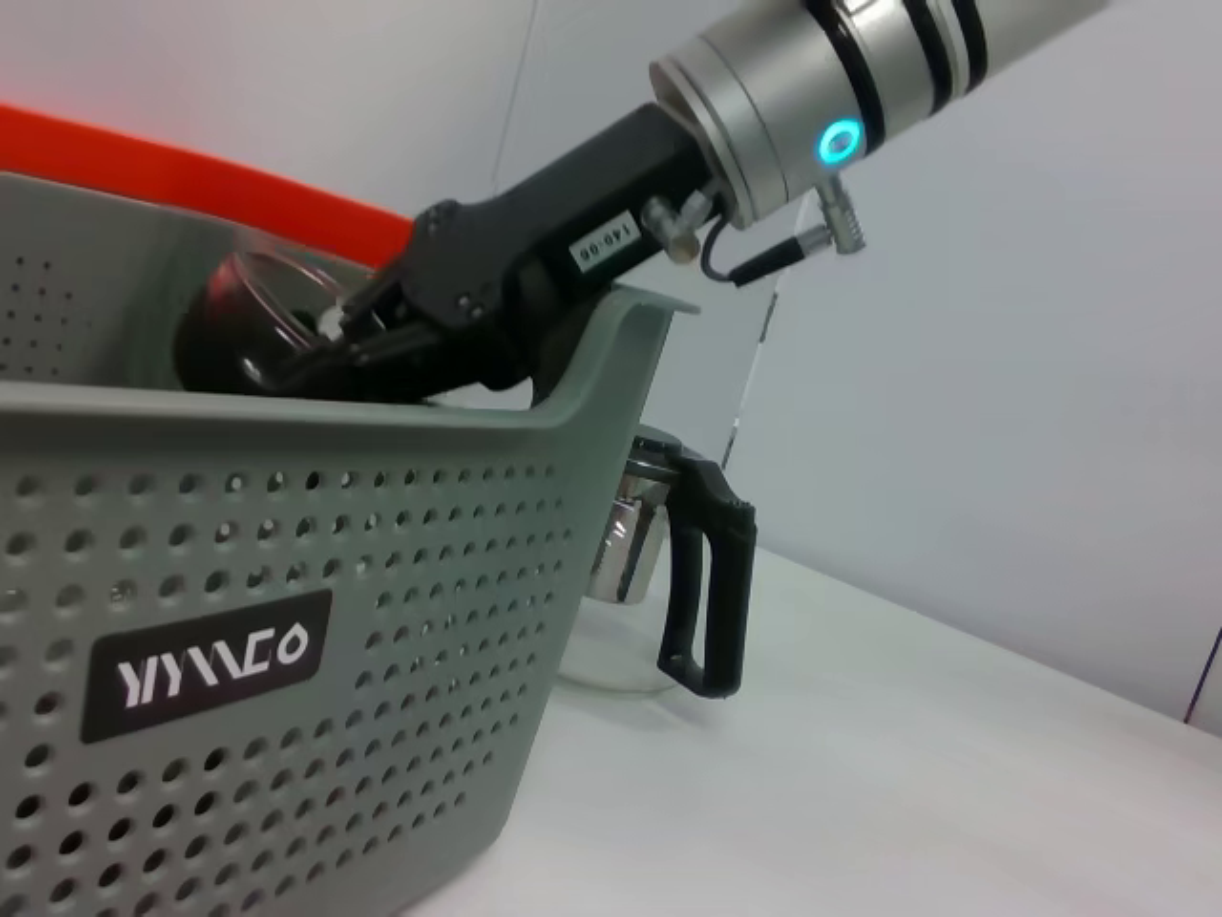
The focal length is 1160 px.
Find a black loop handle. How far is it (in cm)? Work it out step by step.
Location: (707, 511)
Endpoints: (702, 696), (714, 463)
Apparent span = sqrt((714 - 702)^2 + (696 - 463)^2) = 233 px
Physical span: about 10.9 cm
Distance from the camera = focal length * physical span / apparent span = 1160 * 10.9 / 233 = 54.3 cm
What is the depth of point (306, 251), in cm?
46.3
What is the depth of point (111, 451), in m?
0.201
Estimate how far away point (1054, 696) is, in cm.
76.9
